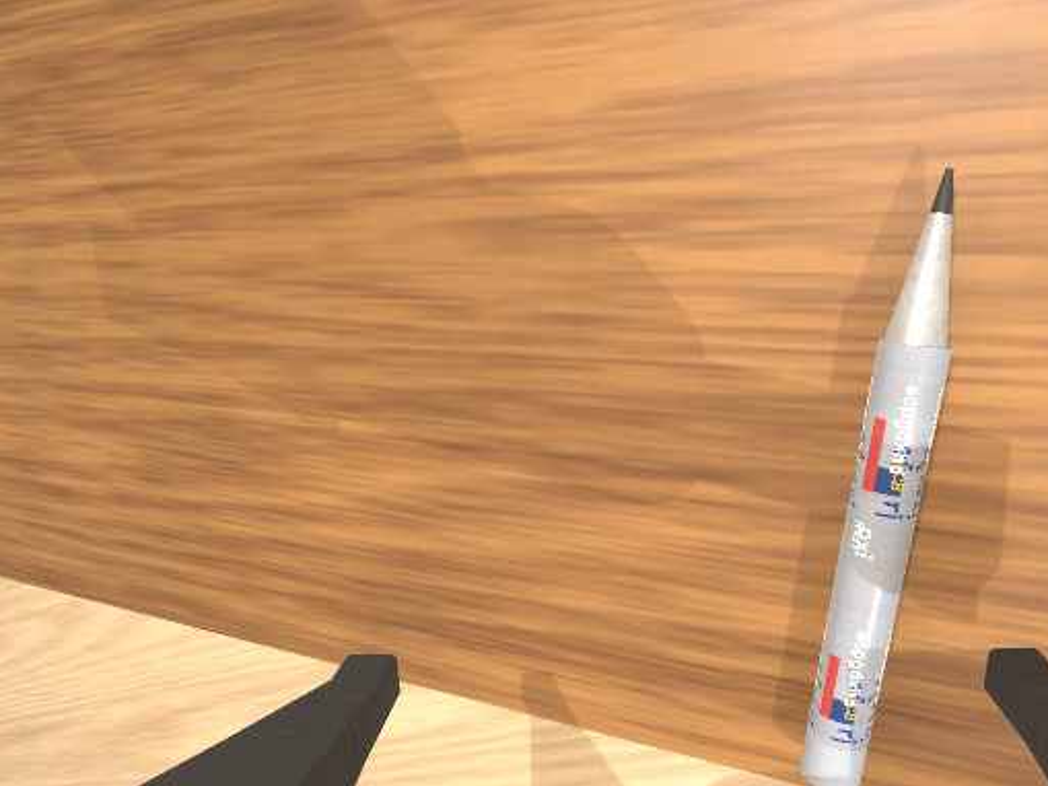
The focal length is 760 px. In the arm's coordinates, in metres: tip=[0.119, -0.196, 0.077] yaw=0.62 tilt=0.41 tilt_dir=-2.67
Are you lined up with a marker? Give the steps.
Marker: pixel (882, 511)
Spot straight below the gripper: (746, 595)
Error right in the image ~ 0.029 m
Error up in the image ~ 0.027 m
Image right, in the arm's axes = (cos(yaw), sin(yaw)) = (cos(0.62), sin(0.62)) = (0.814, 0.581)
Image up, in the arm's axes = (-sin(yaw), cos(yaw)) = (-0.581, 0.814)
Move = error right * image right + error up * image up = 0.029 * (0.814, 0.581) + 0.027 * (-0.581, 0.814) = (0.008, 0.039) m
New position = tip + move = (0.119, -0.196) + (0.008, 0.039) = (0.127, -0.157) m
Length of the move = sqrt(0.008**2 + 0.039**2) = 0.040 m
Lined up (within 0.02 m)? 0.040 >= 0.02, so no
